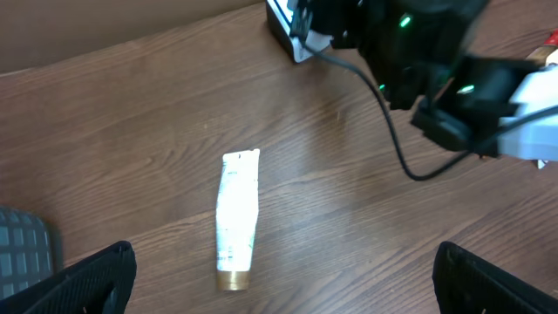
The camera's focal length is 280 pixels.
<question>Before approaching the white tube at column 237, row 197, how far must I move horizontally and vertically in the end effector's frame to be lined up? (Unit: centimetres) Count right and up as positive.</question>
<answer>-6.7, -18.1</answer>
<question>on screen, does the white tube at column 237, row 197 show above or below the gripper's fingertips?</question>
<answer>above</answer>
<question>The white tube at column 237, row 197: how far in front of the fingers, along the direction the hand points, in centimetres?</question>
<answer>30.3</answer>
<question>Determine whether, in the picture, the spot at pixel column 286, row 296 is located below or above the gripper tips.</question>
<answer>below</answer>
